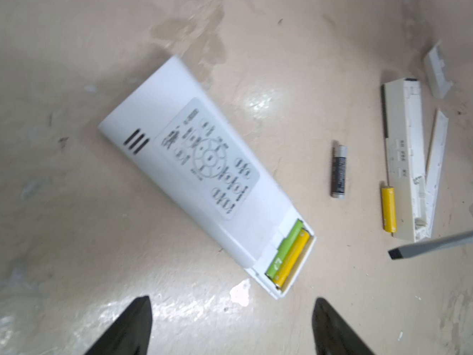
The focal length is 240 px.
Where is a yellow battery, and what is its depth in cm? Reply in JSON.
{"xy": [387, 191], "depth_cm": 24.0}
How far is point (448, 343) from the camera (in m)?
0.32
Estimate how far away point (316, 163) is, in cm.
20.1
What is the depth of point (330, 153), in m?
0.21
